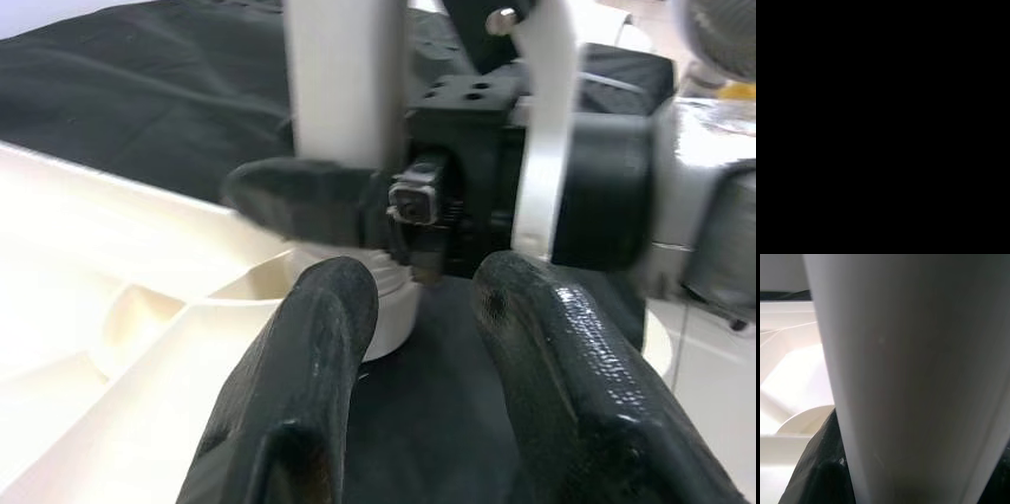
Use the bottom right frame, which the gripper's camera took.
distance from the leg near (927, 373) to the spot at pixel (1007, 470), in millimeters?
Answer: About 39 millimeters
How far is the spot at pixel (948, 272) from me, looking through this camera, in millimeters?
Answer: About 40 millimeters
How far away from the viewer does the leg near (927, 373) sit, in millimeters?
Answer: About 48 millimeters
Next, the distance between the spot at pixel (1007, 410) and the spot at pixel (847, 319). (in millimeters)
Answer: About 66 millimeters
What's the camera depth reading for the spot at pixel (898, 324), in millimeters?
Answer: About 45 millimeters
